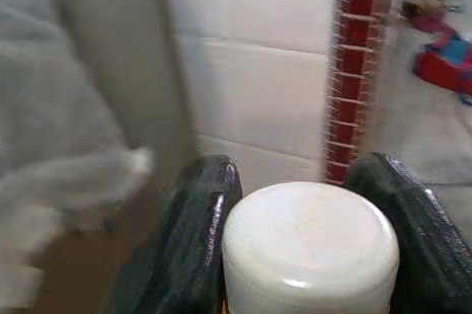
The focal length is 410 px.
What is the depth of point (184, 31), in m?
0.71
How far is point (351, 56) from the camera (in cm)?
62.5
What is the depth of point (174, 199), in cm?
7.5
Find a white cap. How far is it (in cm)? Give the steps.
Position in the image: (310, 262)
Edge pixels: (225, 280), (395, 280)
Size in the image = 395 - 225 = 170 px
Real size: about 2.6 cm
Distance = focal length * real size / size in the image = 410 * 2.6 / 170 = 6.3 cm
